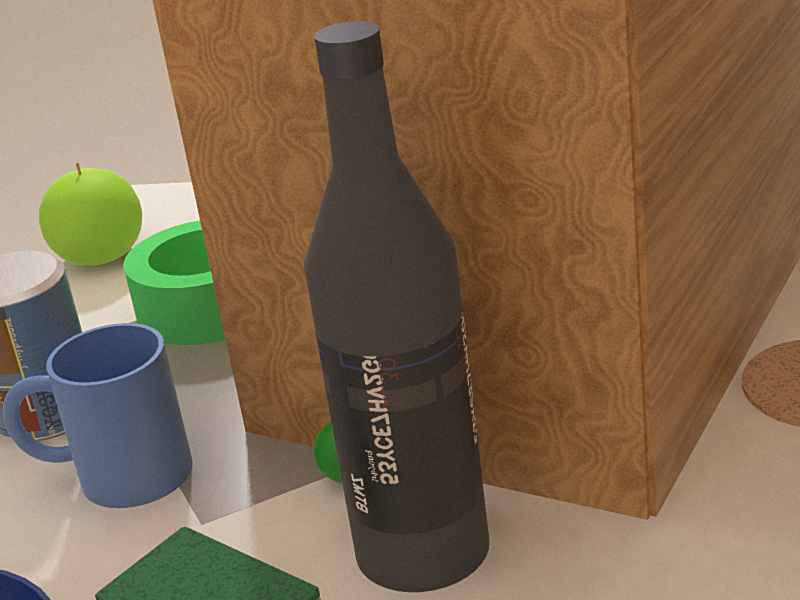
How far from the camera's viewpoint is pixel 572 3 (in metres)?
0.63

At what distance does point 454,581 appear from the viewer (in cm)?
73.4

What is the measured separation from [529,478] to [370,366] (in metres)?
0.17

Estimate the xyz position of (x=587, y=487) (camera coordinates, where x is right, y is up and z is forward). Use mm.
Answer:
(106, -106, 771)

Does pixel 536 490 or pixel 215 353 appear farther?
pixel 215 353

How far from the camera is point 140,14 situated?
13.310 ft

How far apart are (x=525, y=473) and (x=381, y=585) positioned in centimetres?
11.1

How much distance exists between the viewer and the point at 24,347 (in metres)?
0.87

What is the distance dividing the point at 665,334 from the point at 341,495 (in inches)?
8.69

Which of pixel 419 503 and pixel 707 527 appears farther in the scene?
pixel 707 527

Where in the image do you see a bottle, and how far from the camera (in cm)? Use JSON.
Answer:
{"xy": [391, 340], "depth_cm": 65.6}

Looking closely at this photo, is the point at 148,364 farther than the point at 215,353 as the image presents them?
No

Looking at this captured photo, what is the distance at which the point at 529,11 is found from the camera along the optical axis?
644 millimetres

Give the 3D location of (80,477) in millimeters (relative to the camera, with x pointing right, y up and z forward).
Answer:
(-197, -110, 840)

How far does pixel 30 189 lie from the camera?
9.709 ft

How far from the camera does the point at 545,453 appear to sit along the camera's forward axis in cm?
77.4

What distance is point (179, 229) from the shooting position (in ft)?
3.49

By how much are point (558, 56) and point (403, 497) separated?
9.31 inches
